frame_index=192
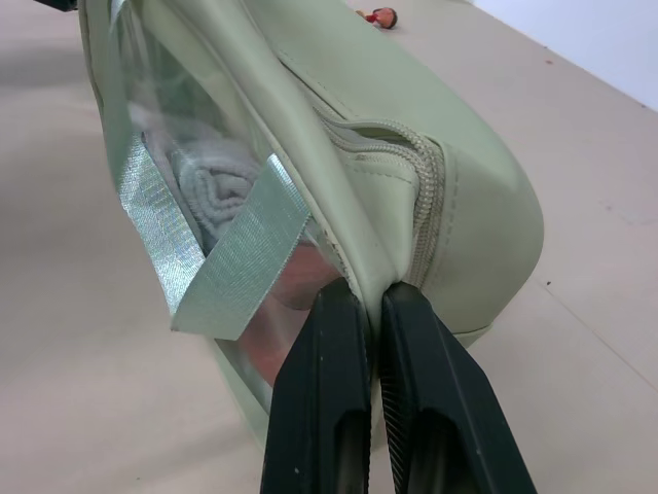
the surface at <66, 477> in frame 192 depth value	17.1 cm.
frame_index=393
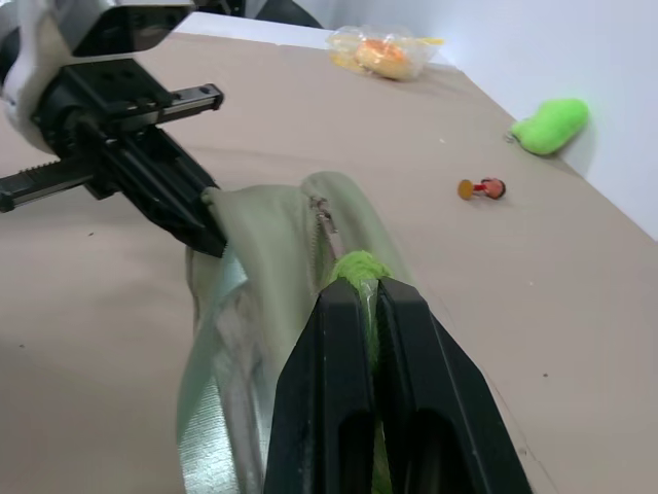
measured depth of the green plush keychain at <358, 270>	9.8 cm.
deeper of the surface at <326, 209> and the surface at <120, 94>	The surface at <120, 94>.
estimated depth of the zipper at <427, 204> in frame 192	9.8 cm.
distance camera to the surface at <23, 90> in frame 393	16.7 cm.
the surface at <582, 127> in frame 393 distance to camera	61.4 cm.
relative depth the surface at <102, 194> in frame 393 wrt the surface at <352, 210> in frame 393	5.8 cm.
